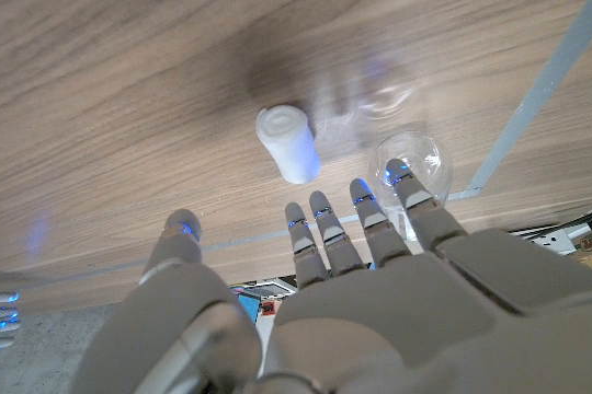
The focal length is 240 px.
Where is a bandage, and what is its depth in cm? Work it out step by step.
Pixel: (287, 142)
Endpoints: (276, 107), (300, 184)
Size in the image = sqrt((300 - 276)^2 + (184 - 107)^2) = 81 px
True size ≈ 5.7 cm
Distance = focal length * true size / size in the image = 240 * 5.7 / 81 = 16.9 cm
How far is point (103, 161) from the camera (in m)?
0.205
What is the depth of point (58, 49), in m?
0.129
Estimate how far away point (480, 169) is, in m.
0.258
